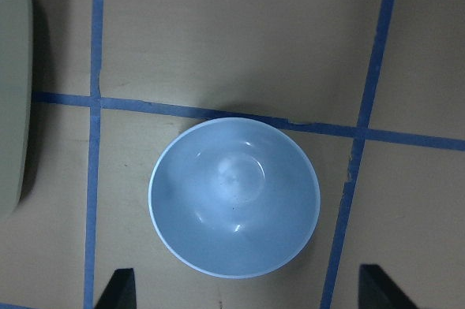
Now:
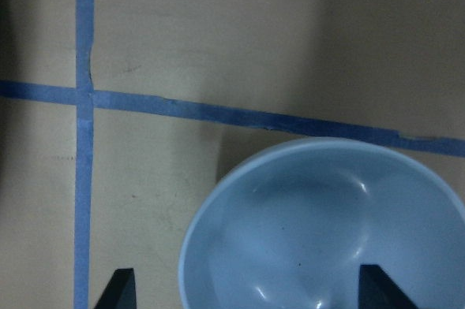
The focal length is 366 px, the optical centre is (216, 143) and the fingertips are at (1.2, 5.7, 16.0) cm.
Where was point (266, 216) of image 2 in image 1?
[207, 173]
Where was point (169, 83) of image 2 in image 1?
[146, 92]
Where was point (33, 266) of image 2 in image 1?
[59, 216]
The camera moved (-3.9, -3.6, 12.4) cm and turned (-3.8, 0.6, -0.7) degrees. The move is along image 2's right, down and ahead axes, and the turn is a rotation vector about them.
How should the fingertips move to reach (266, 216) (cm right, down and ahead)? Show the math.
Same point in image 1: (207, 173)
Lens distortion: small
With the camera's turn undone = (207, 173) rotated by (3.8, -0.6, 0.7) degrees = (203, 149)
Parallax in y = 149 - 216 = -67 px
Pixels from centre = 149 - 143 = 6 px
Depth = (focal length · move down - pixels from centre · move ahead) / parallax = (366 · (-3.6) - 6 · 12.4) / (-67) = (-1317.6 - 74.4) / (-67) = -1392 / (-67) = 20.8 cm
Right of the camera = (x - centre x) · depth / focal length = (266 - 216) · 20.8 / 366 = 2.8 cm
Down from the camera = (y - centre y) · depth / focal length = (216 - 143) · 20.8 / 366 = 4.1 cm
From the fingertips = (right, down, depth) - fingertips = (2.8, 4.1, 20.8) - (1.2, 5.7, 16.0) = (1.6, -1.6, 4.8) cm
Between the fingers? no
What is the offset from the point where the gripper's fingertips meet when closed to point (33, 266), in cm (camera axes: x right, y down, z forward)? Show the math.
Same point in image 1: (59, 216)
Lens distortion: small
With the camera's turn undone = (59, 216) rotated by (3.8, -0.6, 0.7) degrees = (55, 189)
Parallax in y = 189 - 266 = -77 px
Pixels from centre = 189 - 143 = 46 px
Depth = (focal length · move down - pixels from centre · move ahead) / parallax = (366 · (-3.6) - 46 · 12.4) / (-77) = (-1317.6 - 570.4) / (-77) = -1888 / (-77) = 24.5 cm
Right of the camera = (x - centre x) · depth / focal length = (33 - 216) · 24.5 / 366 = -12.2 cm
Down from the camera = (y - centre y) · depth / focal length = (266 - 143) · 24.5 / 366 = 8.2 cm
From the fingertips = (right, down, depth) - fingertips = (-12.2, 8.2, 24.5) - (1.2, 5.7, 16.0) = (-13.4, 2.5, 8.5) cm
Between the fingers? no
